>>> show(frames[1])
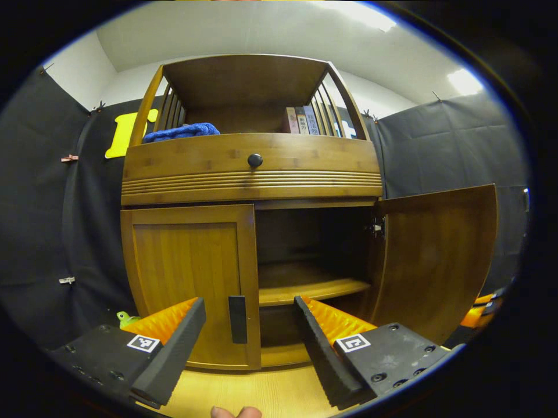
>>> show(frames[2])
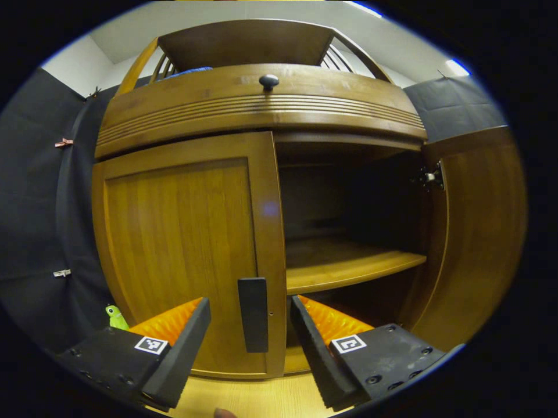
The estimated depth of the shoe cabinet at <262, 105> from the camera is 20.4 cm.
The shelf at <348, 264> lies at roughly 28.8 cm from the camera.
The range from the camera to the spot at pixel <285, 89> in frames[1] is 62.3 cm.
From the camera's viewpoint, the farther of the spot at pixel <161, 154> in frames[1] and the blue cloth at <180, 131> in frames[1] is the blue cloth at <180, 131> in frames[1].
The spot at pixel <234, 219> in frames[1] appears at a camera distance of 32.2 cm.
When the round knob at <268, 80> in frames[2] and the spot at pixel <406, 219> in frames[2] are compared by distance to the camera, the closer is the round knob at <268, 80> in frames[2].
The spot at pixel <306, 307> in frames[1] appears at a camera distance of 12.2 cm.
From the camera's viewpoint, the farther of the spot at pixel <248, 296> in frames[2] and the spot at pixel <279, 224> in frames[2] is the spot at pixel <279, 224> in frames[2].
